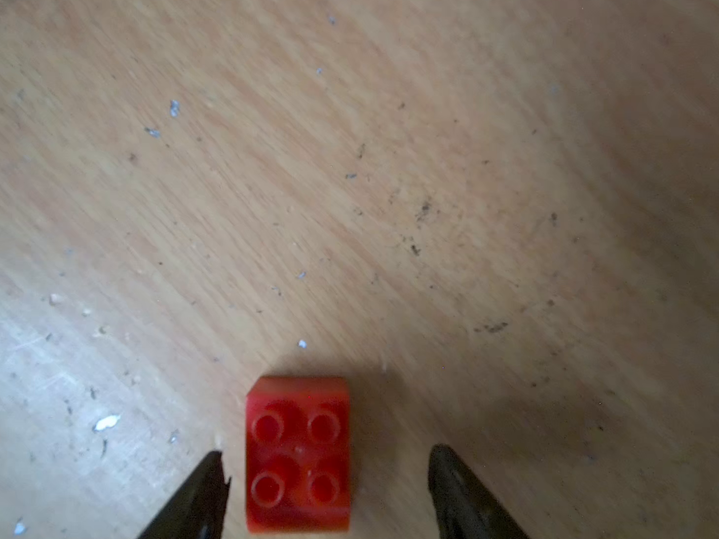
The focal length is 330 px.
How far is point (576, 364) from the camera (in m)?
0.121
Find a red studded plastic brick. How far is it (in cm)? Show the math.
Pixel: (297, 409)
Edge pixels: (246, 455), (349, 454)
Size in pixels = sqrt((349 - 246)**2 + (455 - 454)**2) = 103 px
Actual size ~ 3.1 cm
Depth = focal length * actual size / size in pixels = 330 * 3.1 / 103 = 9.9 cm
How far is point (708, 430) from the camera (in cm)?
12.1
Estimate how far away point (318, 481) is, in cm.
9.8
